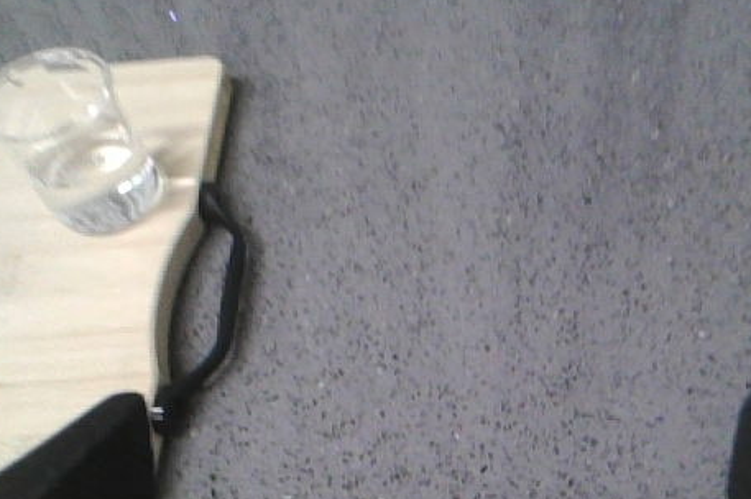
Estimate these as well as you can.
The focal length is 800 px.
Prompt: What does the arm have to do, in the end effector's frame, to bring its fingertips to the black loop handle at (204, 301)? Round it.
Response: Left: 10 cm / down: 7 cm / forward: 20 cm

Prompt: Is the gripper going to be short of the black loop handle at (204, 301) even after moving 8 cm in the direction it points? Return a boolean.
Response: True

